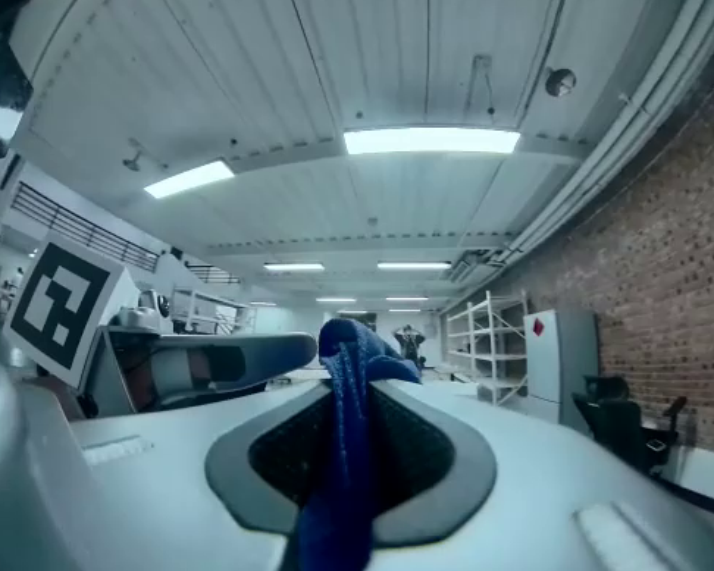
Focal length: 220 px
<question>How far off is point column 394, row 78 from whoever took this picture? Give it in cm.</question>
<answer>108.3 centimetres from the camera.</answer>
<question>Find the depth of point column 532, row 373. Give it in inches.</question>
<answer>Roughly 71.8 inches.</answer>
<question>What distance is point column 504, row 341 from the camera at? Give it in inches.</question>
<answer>Somewhere near 138.2 inches.</answer>
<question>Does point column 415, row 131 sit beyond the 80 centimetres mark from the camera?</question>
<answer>yes</answer>
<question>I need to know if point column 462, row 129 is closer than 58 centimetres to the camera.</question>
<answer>no</answer>
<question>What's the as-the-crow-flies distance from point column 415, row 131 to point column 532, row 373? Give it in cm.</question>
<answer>About 242.5 centimetres, straight-line.</answer>
